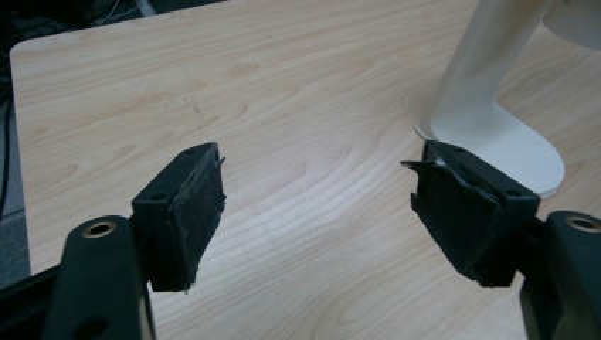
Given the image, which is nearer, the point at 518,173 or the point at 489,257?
the point at 489,257

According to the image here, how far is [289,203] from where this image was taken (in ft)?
0.84

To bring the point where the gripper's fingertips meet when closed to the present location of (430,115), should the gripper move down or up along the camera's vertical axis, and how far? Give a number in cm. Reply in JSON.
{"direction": "up", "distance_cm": 5.0}

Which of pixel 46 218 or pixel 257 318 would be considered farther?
pixel 46 218

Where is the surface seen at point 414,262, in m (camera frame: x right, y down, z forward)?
(0.086, 0.070, 0.231)

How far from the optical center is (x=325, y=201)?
0.26 meters

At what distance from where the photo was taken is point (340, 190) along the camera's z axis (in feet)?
0.88

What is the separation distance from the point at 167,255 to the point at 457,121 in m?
0.31

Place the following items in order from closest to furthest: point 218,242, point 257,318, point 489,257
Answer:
point 489,257, point 257,318, point 218,242

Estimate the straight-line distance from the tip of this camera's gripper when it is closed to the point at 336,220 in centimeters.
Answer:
15.1

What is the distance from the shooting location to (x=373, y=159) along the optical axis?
29.4cm

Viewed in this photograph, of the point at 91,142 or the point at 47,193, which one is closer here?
the point at 47,193

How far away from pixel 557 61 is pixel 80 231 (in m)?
0.57

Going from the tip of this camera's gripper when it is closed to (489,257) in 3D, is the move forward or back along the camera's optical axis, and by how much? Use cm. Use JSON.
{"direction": "back", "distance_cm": 3.1}

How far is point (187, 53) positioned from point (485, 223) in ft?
1.30

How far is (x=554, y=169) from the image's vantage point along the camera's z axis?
0.29m

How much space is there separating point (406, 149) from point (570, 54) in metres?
0.35

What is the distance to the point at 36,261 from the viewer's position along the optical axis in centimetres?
21.5

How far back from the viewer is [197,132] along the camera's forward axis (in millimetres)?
302

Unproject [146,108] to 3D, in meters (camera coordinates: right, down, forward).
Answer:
(-0.160, -0.064, 0.318)

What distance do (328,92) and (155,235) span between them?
0.30m

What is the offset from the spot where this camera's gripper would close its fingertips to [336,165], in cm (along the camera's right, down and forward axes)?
(2.9, 0.0, 17.8)

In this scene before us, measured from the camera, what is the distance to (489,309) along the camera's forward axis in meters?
0.21

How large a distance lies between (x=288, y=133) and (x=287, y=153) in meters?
0.03

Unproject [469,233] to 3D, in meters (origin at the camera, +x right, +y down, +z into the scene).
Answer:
(0.045, 0.017, 0.082)

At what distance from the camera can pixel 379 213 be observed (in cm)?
25.7

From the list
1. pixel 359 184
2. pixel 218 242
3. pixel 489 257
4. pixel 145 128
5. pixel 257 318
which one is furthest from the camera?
pixel 145 128
